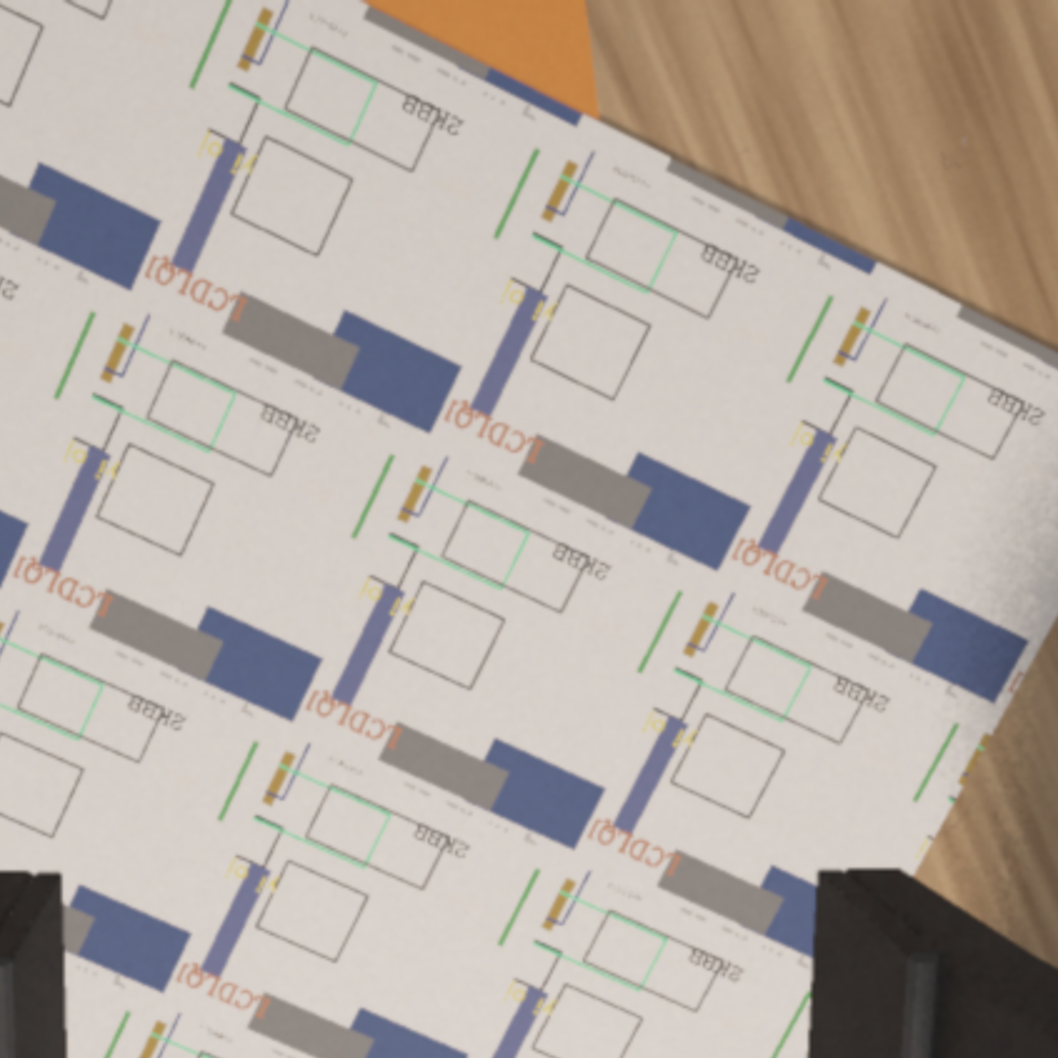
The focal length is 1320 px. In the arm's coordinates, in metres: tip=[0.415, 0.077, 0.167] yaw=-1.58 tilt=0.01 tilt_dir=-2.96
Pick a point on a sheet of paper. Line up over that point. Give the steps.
Sheet of paper: pixel (293, 606)
Spot straight below the gripper: (390, 736)
Error right in the image ≈ -0.015 m
Error up in the image ≈ 0.021 m
Image right, in the arm's axes = (cos(yaw), sin(yaw)) = (cos(-1.58), sin(-1.58)) = (-0.009, -1.000)
Image up, in the arm's axes = (-sin(yaw), cos(yaw)) = (1.000, -0.009)
Move = error right × image right + error up × image up = -0.015 × (-0.009, -1.000) + 0.021 × (1.000, -0.009) = (0.021, 0.015) m
New position = tip + move = (0.415, 0.077) + (0.021, 0.015) = (0.436, 0.092) m
Distance to move = √(0.021² + 0.015²) = 0.026 m
Lined up before moving (within 0.02 m)? 0.026 ≥ 0.02, so no
